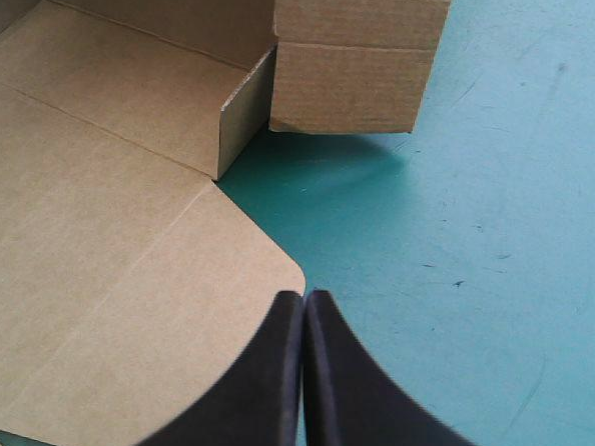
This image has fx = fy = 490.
**Question:** Depth estimate for the short raised wall at column 241, row 120, please. Reply in plain English.
**Answer:** Its depth is about 0.311 m.

**Question:** What's the range from the camera to pixel column 207, row 63? Reply in plain English.
**Answer:** 0.398 m or so.

**Question:** Pixel column 296, row 351 is how far from the camera? Reply in plain English.
**Answer:** 0.093 m or so.

**Question:** Tell me the distance from the viewpoint to pixel column 16, row 293. Reply in plain English.
**Answer:** Roughly 0.290 m from the viewpoint.

**Question:** For pixel column 531, row 286 and pixel column 55, row 133, whose distance to the camera is larger? Reply in plain English.
**Answer:** Pixel column 55, row 133 sits farther back.

**Question:** Along the viewing direction, how far away is pixel column 248, row 84? Reply in plain English.
**Answer:** Somewhere near 0.288 m.

